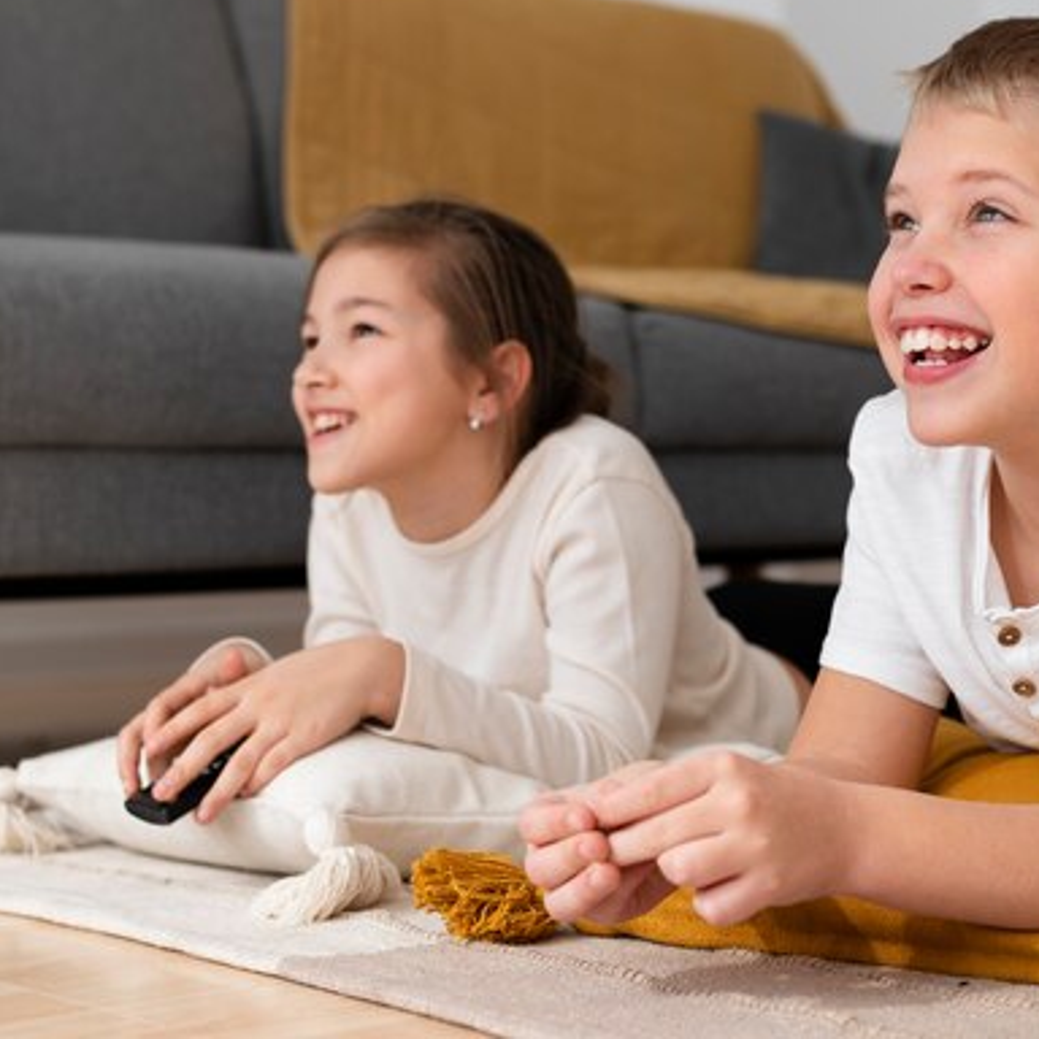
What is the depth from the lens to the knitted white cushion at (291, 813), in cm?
152.0
